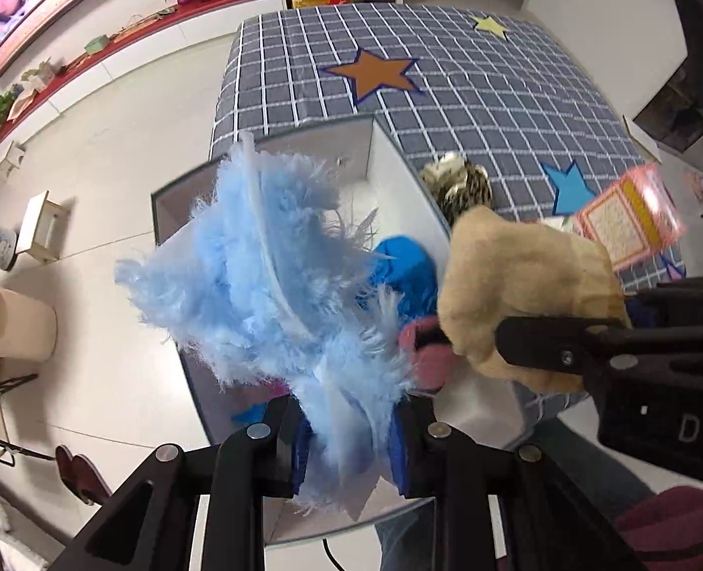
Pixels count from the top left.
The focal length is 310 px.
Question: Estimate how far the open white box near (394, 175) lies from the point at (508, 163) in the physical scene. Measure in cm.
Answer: 19.5 cm.

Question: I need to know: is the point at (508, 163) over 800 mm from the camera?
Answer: No.

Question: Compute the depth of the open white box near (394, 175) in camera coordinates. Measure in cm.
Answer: 25.0 cm.

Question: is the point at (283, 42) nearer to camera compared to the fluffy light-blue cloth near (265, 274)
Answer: No.

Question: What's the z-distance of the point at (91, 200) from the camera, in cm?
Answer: 95.0 cm.

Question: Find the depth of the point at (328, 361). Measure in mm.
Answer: 85 mm.

